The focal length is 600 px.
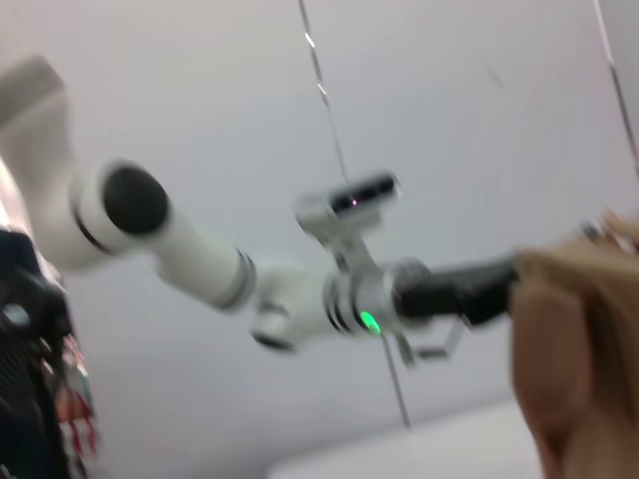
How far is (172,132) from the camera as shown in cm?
79.4

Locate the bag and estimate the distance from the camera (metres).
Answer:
(574, 339), 0.289 metres

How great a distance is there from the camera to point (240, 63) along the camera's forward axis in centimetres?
79.8

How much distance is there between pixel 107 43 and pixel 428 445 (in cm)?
64.4

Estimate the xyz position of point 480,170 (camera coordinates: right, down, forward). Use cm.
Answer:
(20.8, -9.5, 81.6)

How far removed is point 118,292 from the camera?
79.2cm

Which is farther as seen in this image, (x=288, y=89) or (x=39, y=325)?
(x=39, y=325)

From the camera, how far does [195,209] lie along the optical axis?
0.795m

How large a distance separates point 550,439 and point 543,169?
1.895 feet

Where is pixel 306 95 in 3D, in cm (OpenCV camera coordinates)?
(-2.7, -19.3, 80.4)

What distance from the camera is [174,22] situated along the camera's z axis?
79.3 cm

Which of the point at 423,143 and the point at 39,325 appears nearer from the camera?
the point at 423,143

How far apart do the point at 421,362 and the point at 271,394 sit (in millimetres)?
205

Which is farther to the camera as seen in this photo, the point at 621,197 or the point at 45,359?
the point at 45,359

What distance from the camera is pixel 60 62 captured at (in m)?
0.784

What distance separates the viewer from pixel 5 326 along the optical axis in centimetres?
134.7

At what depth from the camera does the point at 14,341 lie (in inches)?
53.70

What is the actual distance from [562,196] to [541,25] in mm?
231
